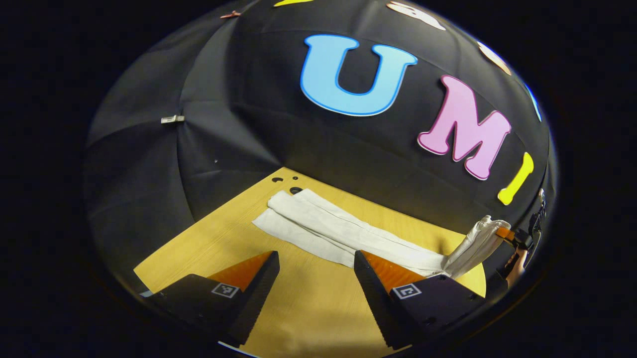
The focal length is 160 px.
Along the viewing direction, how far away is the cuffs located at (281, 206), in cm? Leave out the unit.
46.5

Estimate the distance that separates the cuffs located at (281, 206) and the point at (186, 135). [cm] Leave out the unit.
53.1

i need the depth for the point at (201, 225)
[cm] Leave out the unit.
31.1

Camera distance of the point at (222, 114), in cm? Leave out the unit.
51.2

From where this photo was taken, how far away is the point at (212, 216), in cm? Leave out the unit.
35.5

